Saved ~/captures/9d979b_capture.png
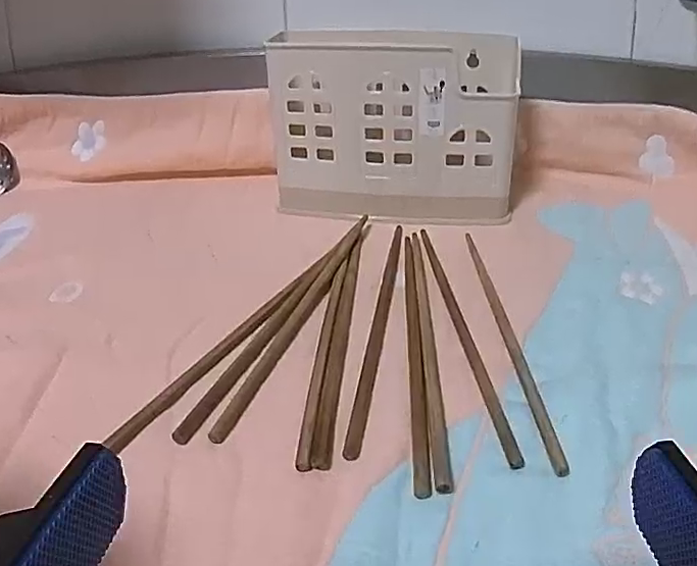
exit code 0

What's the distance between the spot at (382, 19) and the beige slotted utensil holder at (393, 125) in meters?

0.154

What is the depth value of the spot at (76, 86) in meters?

0.592

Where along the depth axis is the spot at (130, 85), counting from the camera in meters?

0.583

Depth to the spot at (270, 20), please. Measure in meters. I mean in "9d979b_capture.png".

0.561

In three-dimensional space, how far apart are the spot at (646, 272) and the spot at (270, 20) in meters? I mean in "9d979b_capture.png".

0.404

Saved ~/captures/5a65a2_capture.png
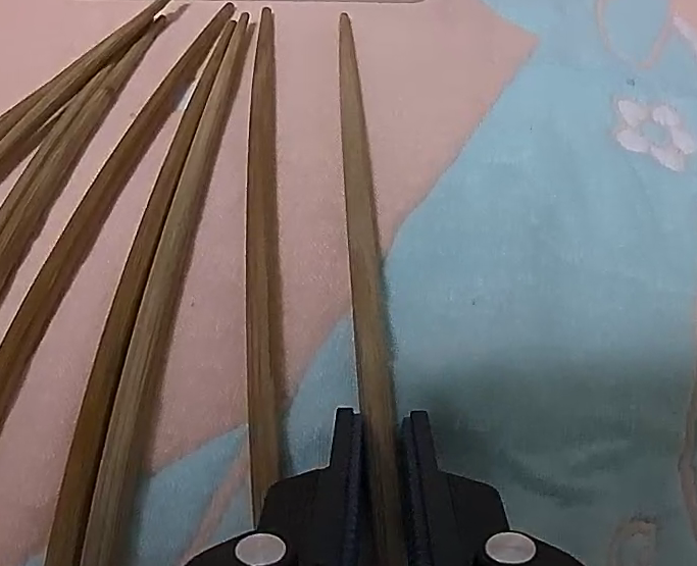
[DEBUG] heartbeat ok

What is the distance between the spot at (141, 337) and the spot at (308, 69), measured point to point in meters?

0.128

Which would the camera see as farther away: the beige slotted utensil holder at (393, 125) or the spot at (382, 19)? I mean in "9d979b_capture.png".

spot at (382, 19)

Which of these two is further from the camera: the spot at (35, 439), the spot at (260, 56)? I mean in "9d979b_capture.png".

spot at (260, 56)

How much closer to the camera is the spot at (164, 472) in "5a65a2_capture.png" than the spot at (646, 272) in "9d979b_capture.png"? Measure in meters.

0.292

